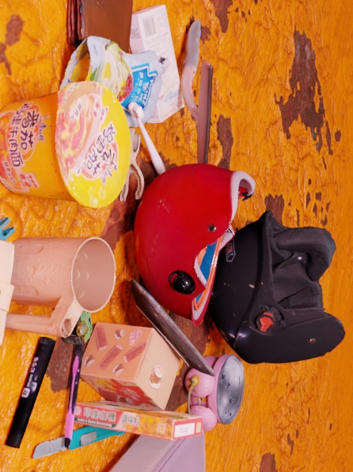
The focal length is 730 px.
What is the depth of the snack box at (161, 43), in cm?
107.3
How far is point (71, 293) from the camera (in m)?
0.772
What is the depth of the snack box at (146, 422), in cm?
92.8
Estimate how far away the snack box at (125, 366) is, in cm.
97.0
